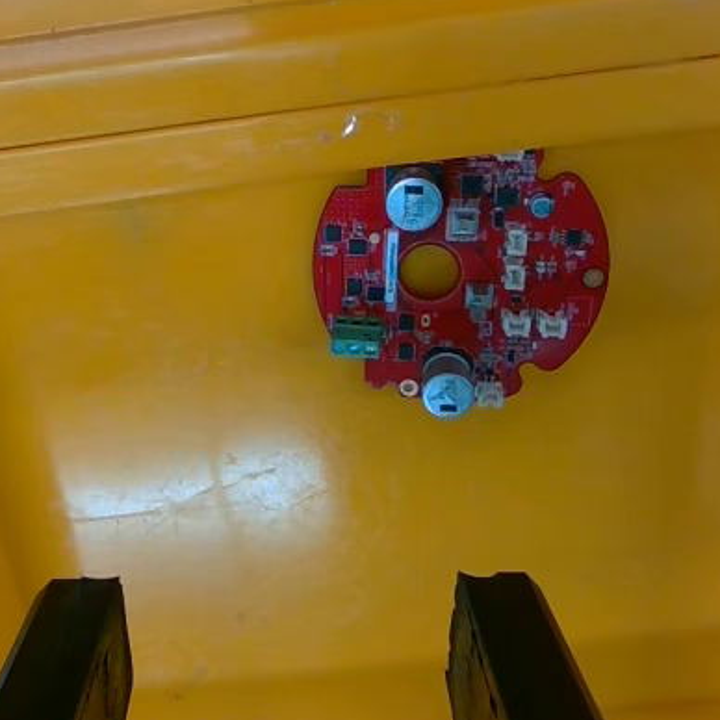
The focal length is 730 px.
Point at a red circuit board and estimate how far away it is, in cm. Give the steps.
Position in the image: (566, 266)
Edges: (315, 296), (607, 264)
Span in pixels = sqrt((607 - 315)^2 + (296 - 264)^2) = 294 px
Actual span: about 9.1 cm
Depth = focal length * actual span / span in pixels = 730 * 9.1 / 294 = 22.6 cm
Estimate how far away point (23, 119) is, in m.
0.158
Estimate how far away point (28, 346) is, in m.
0.251
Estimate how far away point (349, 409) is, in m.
0.260
